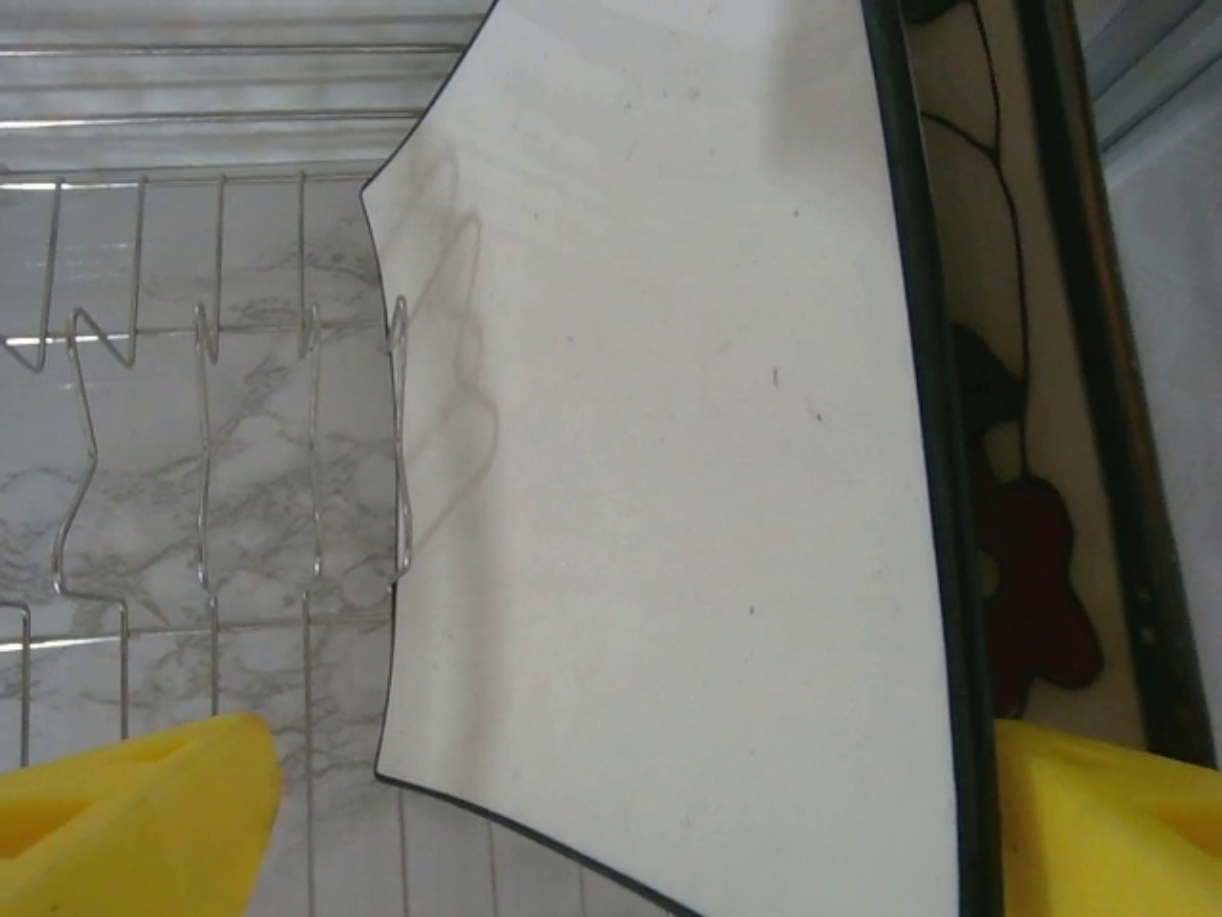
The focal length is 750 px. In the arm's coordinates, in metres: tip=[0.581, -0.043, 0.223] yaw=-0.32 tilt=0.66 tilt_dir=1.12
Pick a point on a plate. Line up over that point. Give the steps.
Plate: at (669, 478)
Going straight down, the gripper lands at: (585, 709)
Gap right in the image: about 0.013 m
Gap up in the image: about 0.043 m
Image right, in the arm's axes = (cos(yaw), sin(yaw)) = (cos(-0.32), sin(-0.32)) = (0.949, -0.315)
Image up, in the arm's axes = (-sin(yaw), cos(yaw)) = (0.315, 0.949)
Move = gap right * image right + gap up * image up = 0.013 * (0.949, -0.315) + 0.043 * (0.315, 0.949) = (0.026, 0.037) m
New position = tip + move = (0.581, -0.043) + (0.026, 0.037) = (0.607, -0.006) m
Length of the move = sqrt(0.026^2 + 0.037^2) = 0.045 m
Lined up before moving (within 0.02 m)? 0.045 >= 0.02, so no
